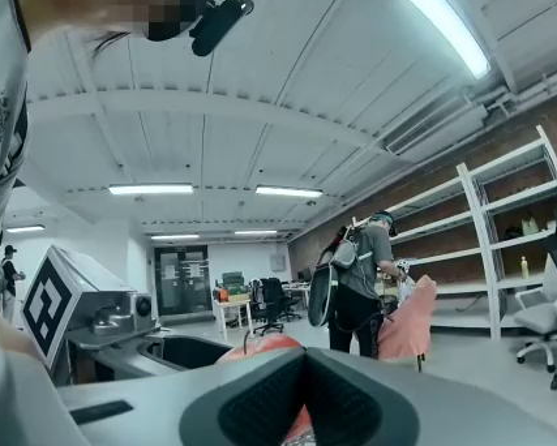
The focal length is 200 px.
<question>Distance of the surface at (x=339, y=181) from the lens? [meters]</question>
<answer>3.552 meters or so.</answer>
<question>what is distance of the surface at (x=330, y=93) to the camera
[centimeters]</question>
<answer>I'd say 176.7 centimeters.</answer>
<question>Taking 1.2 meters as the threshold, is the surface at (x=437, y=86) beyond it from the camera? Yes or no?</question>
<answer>Yes</answer>
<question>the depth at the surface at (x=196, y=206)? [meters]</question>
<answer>It's roughly 4.019 meters from the lens.</answer>
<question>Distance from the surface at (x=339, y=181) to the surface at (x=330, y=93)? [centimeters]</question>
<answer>approx 196.7 centimeters</answer>
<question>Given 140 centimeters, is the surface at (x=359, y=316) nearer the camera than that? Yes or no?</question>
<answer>Yes</answer>
